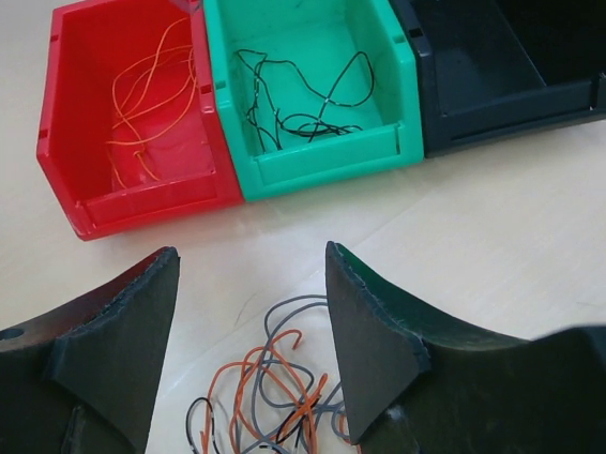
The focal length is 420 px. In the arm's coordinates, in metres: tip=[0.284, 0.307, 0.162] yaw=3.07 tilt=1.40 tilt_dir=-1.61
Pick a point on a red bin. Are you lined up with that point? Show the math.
Red bin: at (151, 202)
Where the gripper would land if it went straight down: (296, 336)
Offset right in the picture ≈ -0.090 m
Offset up in the picture ≈ 0.083 m
Picture right, in the arm's axes = (cos(yaw), sin(yaw)) = (cos(3.07), sin(3.07)) = (-0.997, 0.072)
Picture up, in the arm's axes = (-sin(yaw), cos(yaw)) = (-0.072, -0.997)
Move = offset right × picture right + offset up × picture up = -0.090 × (-0.997, 0.072) + 0.083 × (-0.072, -0.997) = (0.084, -0.089) m
New position = tip + move = (0.284, 0.307) + (0.084, -0.089) = (0.368, 0.218) m
Distance to move = √(0.084² + (-0.089)²) = 0.122 m
Lined up (within 0.02 m)? 0.122 ≥ 0.02, so no
